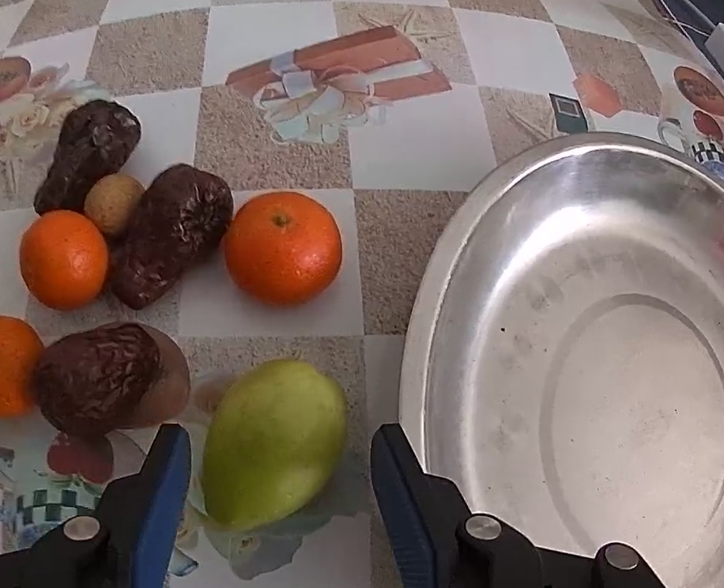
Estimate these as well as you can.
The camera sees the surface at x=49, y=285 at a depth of 139 mm.
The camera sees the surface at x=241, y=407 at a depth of 124 mm.
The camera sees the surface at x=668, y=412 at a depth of 173 mm.
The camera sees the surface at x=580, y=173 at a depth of 182 mm.
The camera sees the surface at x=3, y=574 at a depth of 54 mm.
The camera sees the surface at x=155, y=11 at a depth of 223 mm.
